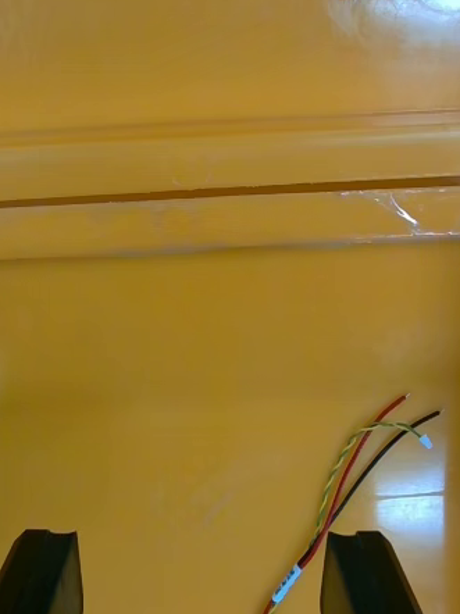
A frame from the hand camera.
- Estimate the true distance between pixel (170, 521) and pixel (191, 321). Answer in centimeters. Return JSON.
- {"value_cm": 10.1}
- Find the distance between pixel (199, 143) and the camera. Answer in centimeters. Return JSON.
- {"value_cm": 15.3}
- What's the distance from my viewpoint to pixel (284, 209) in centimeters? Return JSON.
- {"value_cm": 16.2}
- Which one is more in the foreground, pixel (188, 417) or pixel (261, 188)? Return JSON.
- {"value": "pixel (261, 188)"}
